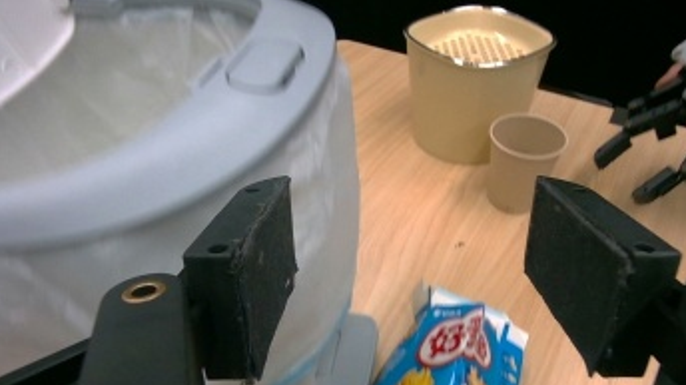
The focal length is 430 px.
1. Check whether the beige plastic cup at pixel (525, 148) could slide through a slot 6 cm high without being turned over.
No
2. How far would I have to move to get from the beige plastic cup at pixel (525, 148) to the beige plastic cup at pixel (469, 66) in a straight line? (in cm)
10.5 cm
